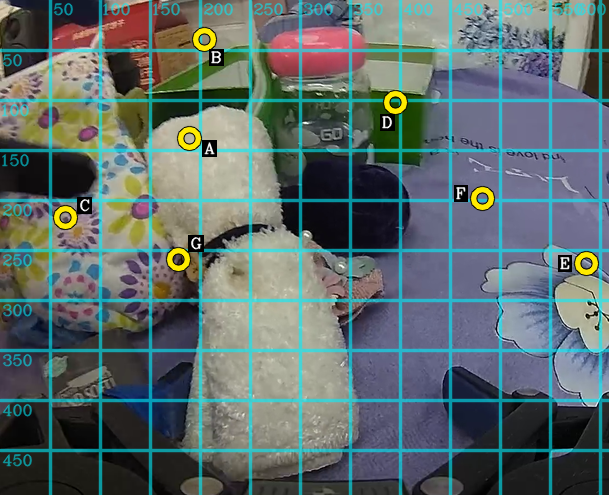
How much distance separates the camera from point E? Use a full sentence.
Point E appears at a camera distance of 22 cm.
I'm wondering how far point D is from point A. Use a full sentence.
The segment joining point A and point D has a length of 18 cm.
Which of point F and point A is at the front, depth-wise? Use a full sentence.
Of point A and point F, the one nearer the lens is point A.
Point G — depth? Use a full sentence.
The z-distance from the camera to point G is 19 cm.
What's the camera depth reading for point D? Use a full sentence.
The camera's distance to point D comes out to 31 cm.
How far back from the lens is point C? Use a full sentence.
Point C sits 19 cm from the camera.
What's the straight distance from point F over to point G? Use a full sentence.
The distance separating point F and point G is roughly 23 cm.
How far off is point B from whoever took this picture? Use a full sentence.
From where the picture was taken, point B is about 62 cm away.
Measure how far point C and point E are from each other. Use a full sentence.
Between point C and point E, the distance is 31 cm.
